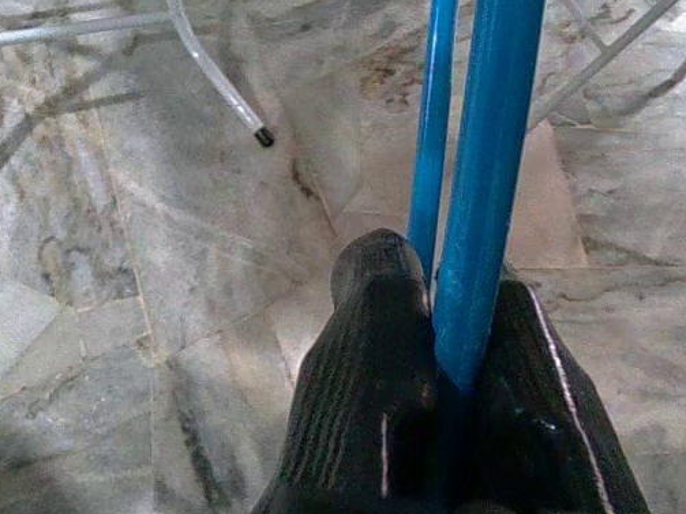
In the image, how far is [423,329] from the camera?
0.064 meters

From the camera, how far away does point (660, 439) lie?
0.808 m

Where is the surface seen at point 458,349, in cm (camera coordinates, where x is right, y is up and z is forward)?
(1.3, -1.0, 6.2)

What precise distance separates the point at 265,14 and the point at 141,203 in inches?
18.03

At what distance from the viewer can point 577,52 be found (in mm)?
1133

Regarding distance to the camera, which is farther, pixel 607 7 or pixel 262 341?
pixel 607 7

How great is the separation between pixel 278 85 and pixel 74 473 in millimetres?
674

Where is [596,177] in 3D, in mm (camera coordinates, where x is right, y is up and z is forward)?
(470, 147, 1003)

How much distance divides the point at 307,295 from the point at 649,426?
55.4 cm

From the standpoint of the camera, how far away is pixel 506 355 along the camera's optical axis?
6.1 cm

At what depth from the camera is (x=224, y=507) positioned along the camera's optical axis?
0.699m

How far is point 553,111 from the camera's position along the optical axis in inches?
41.67

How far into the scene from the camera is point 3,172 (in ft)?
2.799

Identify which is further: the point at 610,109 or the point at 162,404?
the point at 610,109

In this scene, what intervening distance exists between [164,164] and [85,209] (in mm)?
135

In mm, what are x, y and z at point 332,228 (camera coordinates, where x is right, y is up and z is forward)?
(-17, 46, 881)

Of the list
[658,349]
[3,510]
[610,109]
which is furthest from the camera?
[610,109]

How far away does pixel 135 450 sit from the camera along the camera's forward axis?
2.351ft

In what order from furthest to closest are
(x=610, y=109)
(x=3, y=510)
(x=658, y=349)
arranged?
1. (x=610, y=109)
2. (x=658, y=349)
3. (x=3, y=510)

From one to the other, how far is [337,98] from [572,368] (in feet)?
3.198

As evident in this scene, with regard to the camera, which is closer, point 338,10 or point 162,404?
point 162,404

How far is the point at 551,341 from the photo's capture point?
0.208 ft

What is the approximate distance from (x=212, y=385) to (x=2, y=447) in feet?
0.838
